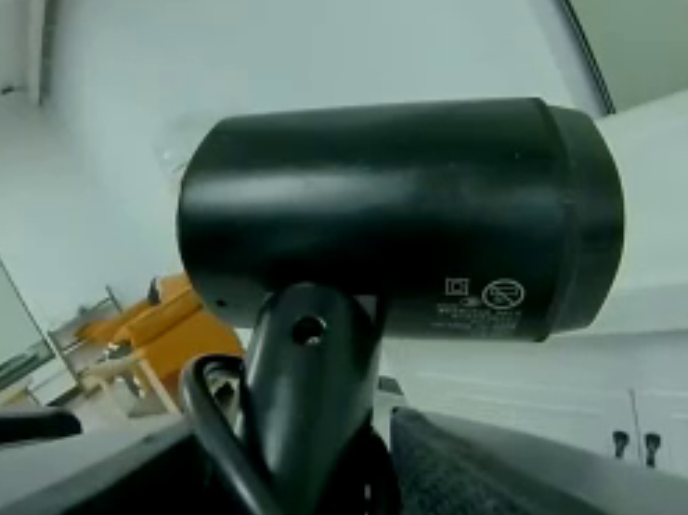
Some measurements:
Edge to edge, how wide is the hair dryer at (396, 218)?
(A) 65 mm
(B) 124 mm

(A) 65 mm

How far off is the hair dryer at (396, 218) from whoever took this picture?
(A) 108 mm
(B) 197 mm

(A) 108 mm

